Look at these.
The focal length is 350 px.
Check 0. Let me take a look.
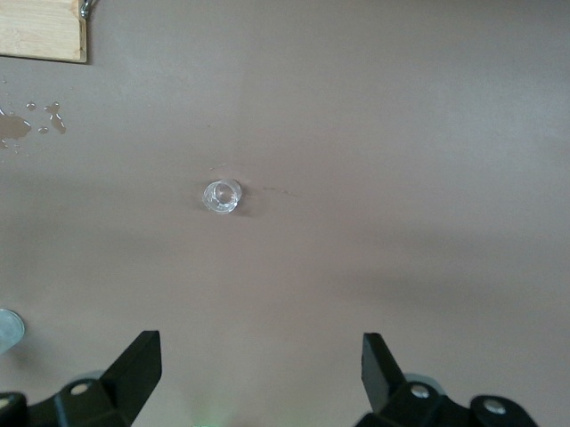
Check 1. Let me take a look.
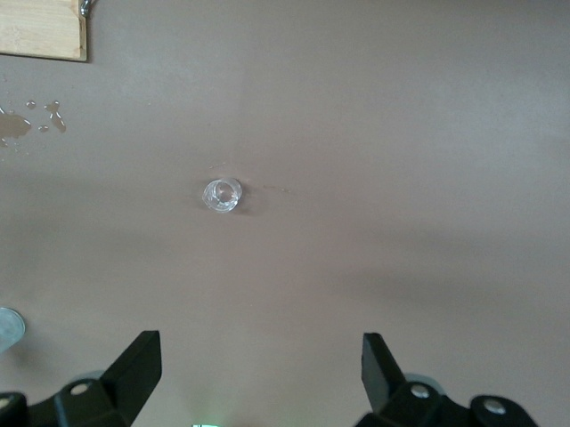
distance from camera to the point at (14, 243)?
58.8 centimetres

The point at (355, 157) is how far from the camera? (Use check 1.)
53.5 centimetres

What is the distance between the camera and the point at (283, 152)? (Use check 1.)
53.7 centimetres

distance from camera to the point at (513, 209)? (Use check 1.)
54.6 centimetres

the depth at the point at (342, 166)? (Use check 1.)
53.9 centimetres

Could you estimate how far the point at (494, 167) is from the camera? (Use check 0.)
53.2 centimetres

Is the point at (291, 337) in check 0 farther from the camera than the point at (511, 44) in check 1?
yes

